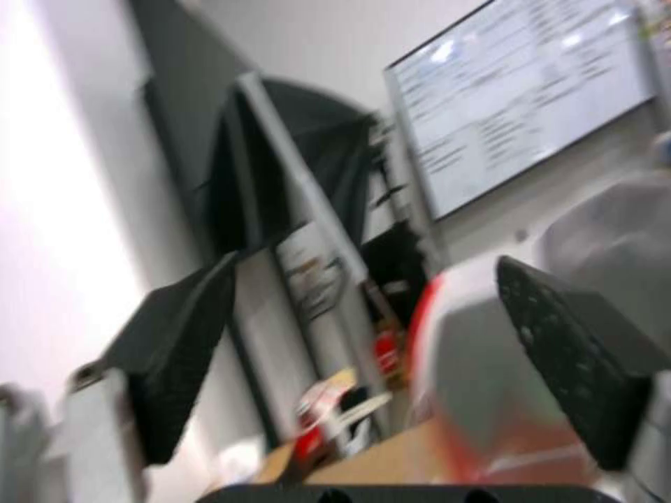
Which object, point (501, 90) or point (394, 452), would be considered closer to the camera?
point (394, 452)

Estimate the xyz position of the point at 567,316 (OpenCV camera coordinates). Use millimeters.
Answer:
(61, 13, 88)

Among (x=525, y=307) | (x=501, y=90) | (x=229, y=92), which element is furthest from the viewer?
(x=501, y=90)

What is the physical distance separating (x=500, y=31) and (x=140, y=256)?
240.1cm

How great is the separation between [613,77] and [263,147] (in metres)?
2.433

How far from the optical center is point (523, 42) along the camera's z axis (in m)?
2.239

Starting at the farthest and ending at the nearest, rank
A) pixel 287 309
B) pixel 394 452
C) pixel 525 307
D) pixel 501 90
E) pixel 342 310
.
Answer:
1. pixel 501 90
2. pixel 342 310
3. pixel 287 309
4. pixel 394 452
5. pixel 525 307

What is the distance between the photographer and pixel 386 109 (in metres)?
2.537

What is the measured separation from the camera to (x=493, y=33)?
88.30 inches

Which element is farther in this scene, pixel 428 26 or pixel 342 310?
pixel 428 26

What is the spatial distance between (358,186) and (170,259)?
26.44 inches

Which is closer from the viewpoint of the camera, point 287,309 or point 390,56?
point 287,309

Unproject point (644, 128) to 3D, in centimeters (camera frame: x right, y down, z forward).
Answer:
(225.7, -67.3, 245.9)

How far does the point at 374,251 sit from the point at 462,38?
1.265m

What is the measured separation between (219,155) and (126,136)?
0.225 meters

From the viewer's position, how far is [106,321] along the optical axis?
29.96 inches

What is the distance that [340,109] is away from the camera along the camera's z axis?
4.146ft

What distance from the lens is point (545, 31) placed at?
2234 mm

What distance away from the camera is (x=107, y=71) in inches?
33.50

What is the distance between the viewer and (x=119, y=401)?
6.9cm

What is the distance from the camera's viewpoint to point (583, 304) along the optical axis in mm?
91

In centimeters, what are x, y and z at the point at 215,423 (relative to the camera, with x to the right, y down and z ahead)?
(-30.2, 32.3, 84.0)

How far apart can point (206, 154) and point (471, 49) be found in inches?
80.34
